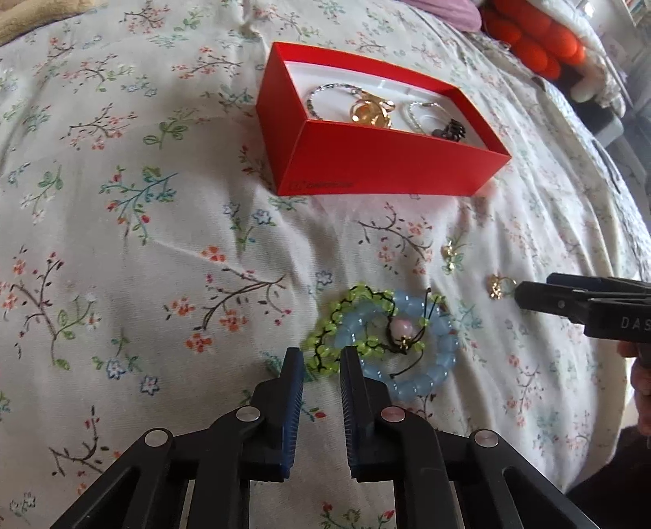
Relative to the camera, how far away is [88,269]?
11.1 cm

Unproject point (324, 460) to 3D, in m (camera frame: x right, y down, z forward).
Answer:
(0.000, 0.086, 0.117)

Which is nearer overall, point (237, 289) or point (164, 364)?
point (164, 364)

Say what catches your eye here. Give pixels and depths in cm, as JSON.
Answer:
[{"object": "red box", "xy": [378, 159], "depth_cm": 16.1}, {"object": "bed", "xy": [121, 227], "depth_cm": 12.4}]

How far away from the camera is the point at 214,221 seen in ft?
0.467

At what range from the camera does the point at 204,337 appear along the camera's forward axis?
0.121 meters

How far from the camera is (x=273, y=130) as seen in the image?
16.1 cm

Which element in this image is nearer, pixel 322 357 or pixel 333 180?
pixel 322 357

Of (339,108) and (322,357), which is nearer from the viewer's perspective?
(322,357)

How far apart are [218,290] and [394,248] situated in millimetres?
106

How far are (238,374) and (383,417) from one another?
7.2 centimetres

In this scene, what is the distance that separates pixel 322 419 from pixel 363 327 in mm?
52

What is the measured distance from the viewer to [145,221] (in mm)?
129

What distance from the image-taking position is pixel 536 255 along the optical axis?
0.240 meters

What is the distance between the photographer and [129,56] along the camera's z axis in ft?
0.545

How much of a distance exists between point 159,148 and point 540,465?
0.351m

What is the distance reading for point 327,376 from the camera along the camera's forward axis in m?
0.136

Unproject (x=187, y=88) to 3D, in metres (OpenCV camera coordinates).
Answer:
(-0.102, -0.136, 0.171)
